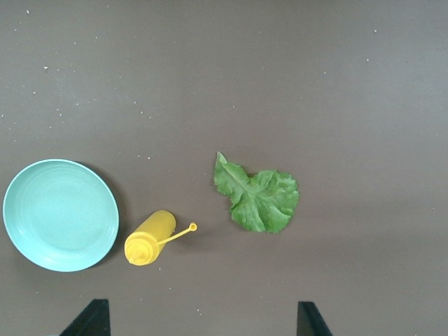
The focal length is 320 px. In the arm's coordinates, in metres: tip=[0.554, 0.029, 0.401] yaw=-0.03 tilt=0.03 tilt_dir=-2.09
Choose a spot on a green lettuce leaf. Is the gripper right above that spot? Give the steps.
Green lettuce leaf: at (258, 195)
Where the gripper would land: (222, 194)
Gap right in the image: about 0.062 m
Gap up in the image: about -0.001 m
Image right, in the arm's axes = (cos(yaw), sin(yaw)) = (cos(-0.03), sin(-0.03)) = (1.000, -0.030)
Image up, in the arm's axes = (-sin(yaw), cos(yaw)) = (0.030, 1.000)
Move = gap right * image right + gap up * image up = 0.062 * (1.000, -0.030) + (-0.001) * (0.030, 1.000) = (0.062, -0.003) m
Goal = tip + move = (0.554, 0.029) + (0.062, -0.003) = (0.616, 0.026) m
Length of the move = sqrt(0.062^2 + (-0.003)^2) = 0.062 m
Lined up (within 0.02 m)? 0.062 >= 0.02, so no
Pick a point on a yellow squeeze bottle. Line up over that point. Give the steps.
Yellow squeeze bottle: at (149, 240)
Where the gripper would land: (222, 194)
Gap right in the image: about -0.094 m
Gap up in the image: about -0.039 m
Image right, in the arm's axes = (cos(yaw), sin(yaw)) = (cos(-0.03), sin(-0.03)) = (1.000, -0.030)
Image up, in the arm's axes = (-sin(yaw), cos(yaw)) = (0.030, 1.000)
Move = gap right * image right + gap up * image up = -0.094 * (1.000, -0.030) + (-0.039) * (0.030, 1.000) = (-0.095, -0.036) m
Goal = tip + move = (0.554, 0.029) + (-0.095, -0.036) = (0.459, -0.007) m
Length of the move = sqrt((-0.095)^2 + (-0.036)^2) = 0.102 m
Lined up to begin with (within 0.02 m)? 0.102 >= 0.02, so no
